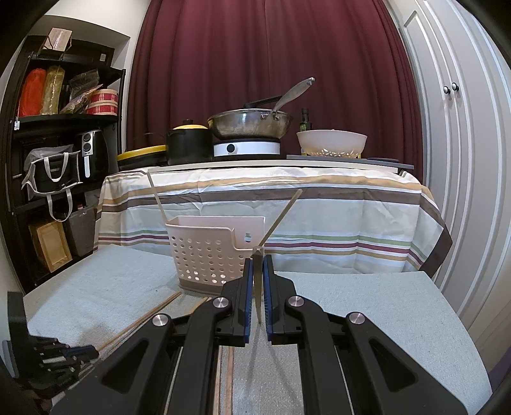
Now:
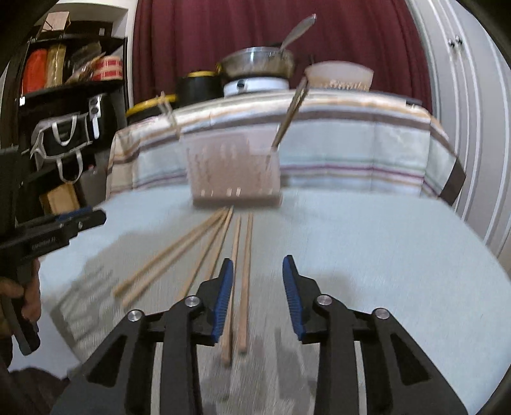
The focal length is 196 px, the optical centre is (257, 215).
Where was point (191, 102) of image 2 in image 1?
[180, 156]
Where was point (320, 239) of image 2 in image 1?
hidden
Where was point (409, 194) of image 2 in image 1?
[393, 270]
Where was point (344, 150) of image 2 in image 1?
[331, 228]
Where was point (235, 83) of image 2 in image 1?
[226, 144]
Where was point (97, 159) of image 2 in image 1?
[87, 198]
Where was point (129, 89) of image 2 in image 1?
[122, 127]
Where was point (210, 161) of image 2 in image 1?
[196, 251]
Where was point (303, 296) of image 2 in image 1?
on the gripper
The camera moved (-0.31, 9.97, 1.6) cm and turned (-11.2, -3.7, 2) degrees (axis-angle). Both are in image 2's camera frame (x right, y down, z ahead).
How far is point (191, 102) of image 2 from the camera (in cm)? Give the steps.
Match in image 1: (180, 156)
Lens distortion: too large to triangulate
Depth by eye ≈ 68.6 cm
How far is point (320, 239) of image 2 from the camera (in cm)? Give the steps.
Match in image 1: hidden, so can't triangulate
Depth by eye ≈ 26.0 cm
